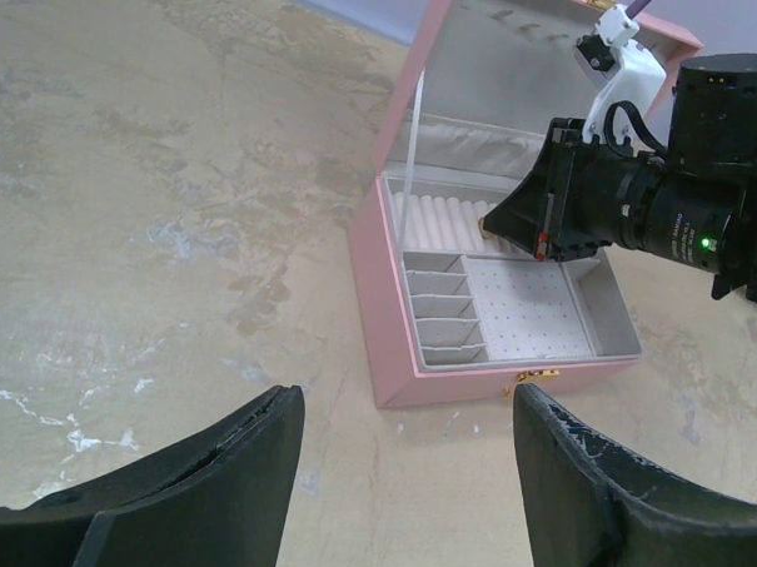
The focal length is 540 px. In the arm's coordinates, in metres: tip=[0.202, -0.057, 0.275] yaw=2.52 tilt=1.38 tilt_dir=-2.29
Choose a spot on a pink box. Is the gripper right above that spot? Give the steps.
Pink box: at (487, 319)
Where the gripper would land: (249, 526)
Offset right in the picture ~ 0.146 m
Offset up in the picture ~ 0.152 m
Picture right, in the arm's axes = (cos(yaw), sin(yaw)) = (cos(2.52), sin(2.52)) = (-0.813, 0.582)
Picture up, in the arm's axes = (-sin(yaw), cos(yaw)) = (-0.582, -0.813)
Move = offset right * picture right + offset up * picture up = 0.146 * (-0.813, 0.582) + 0.152 * (-0.582, -0.813) = (-0.207, -0.039) m
New position = tip + move = (0.202, -0.057) + (-0.207, -0.039) = (-0.005, -0.096) m
Length of the move = sqrt((-0.207)**2 + (-0.039)**2) = 0.211 m
Lined up (within 0.02 m)? 0.211 >= 0.02, so no
